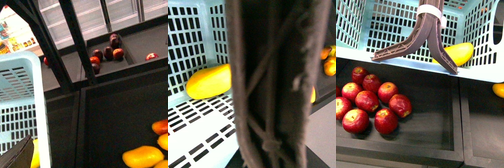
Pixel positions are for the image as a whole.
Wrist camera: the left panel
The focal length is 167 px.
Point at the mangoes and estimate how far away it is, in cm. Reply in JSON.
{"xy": [144, 156], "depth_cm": 49.3}
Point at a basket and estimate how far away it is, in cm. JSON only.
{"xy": [40, 125], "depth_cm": 30.7}
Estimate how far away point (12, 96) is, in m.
0.49
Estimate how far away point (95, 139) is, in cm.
65.5
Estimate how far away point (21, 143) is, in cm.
8.6
